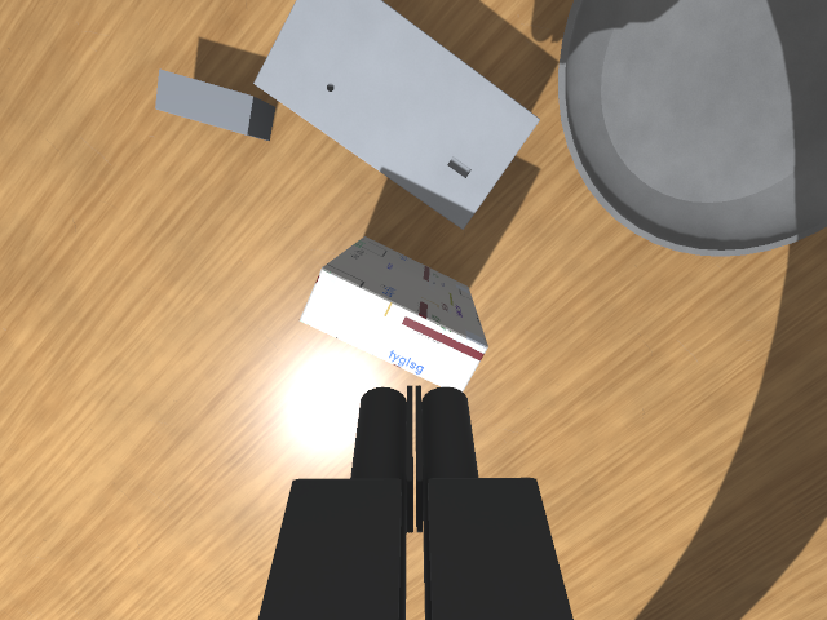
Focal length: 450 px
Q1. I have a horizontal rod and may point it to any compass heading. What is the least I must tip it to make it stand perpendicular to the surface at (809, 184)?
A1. 61 degrees

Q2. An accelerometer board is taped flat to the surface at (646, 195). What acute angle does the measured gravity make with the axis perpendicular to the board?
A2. 26 degrees

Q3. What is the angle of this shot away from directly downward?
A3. 16 degrees

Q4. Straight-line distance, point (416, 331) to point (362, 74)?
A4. 15.9 cm

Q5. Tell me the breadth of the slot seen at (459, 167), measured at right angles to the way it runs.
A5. 0.6 cm

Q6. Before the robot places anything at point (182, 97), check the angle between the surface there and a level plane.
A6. 0 degrees

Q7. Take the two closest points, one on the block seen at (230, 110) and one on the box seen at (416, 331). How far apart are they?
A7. 10.1 cm

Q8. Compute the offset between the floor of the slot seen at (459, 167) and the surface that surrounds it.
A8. 0.6 cm

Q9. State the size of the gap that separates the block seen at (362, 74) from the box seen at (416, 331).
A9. 4.3 cm

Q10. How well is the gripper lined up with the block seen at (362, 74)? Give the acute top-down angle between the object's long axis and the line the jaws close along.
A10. 34 degrees

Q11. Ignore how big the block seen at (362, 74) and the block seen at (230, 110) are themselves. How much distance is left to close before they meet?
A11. 1.0 cm

